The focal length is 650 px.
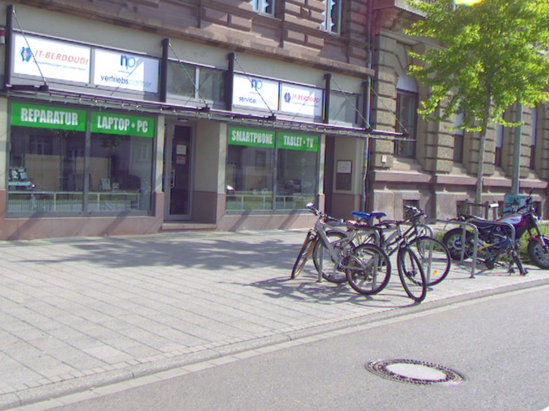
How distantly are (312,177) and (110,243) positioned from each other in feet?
26.2

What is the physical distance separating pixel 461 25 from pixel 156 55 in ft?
25.2

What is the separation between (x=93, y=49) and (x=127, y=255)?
428 centimetres

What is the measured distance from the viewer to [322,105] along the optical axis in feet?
59.2

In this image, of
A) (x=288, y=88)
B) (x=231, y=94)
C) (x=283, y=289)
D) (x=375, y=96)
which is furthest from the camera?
(x=375, y=96)

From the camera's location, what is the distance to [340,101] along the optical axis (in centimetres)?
2000

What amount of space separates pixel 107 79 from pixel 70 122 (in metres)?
1.20

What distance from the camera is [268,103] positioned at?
16425mm

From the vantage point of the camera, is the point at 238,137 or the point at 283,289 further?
the point at 238,137

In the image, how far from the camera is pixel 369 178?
65.7ft

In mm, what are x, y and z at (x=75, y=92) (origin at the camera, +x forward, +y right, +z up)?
(11957, -3766, 2077)

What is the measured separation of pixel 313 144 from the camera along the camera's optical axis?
1800 cm

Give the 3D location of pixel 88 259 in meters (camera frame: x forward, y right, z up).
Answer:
(9.87, -2.88, -0.82)

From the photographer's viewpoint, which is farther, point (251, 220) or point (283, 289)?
point (251, 220)

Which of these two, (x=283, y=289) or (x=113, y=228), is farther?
(x=113, y=228)

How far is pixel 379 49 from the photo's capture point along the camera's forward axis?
20.0 meters

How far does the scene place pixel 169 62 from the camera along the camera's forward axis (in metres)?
14.0

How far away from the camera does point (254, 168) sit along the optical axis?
17.5 metres

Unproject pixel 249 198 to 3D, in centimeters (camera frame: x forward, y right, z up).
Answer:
(1738, -67, 17)

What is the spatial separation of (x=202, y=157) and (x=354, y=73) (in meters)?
5.85

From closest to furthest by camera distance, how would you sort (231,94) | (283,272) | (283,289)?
(283,289)
(283,272)
(231,94)

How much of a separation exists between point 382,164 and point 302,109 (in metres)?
3.86

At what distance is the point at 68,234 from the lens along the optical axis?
476 inches
